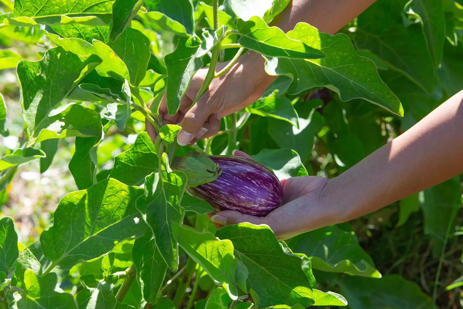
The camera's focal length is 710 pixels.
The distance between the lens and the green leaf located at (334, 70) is eight hundred twenty-four millimetres.
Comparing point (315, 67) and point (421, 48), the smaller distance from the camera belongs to point (315, 67).
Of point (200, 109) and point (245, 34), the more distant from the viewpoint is point (200, 109).
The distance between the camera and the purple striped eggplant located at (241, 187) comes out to nine hundred thirty-six millimetres.
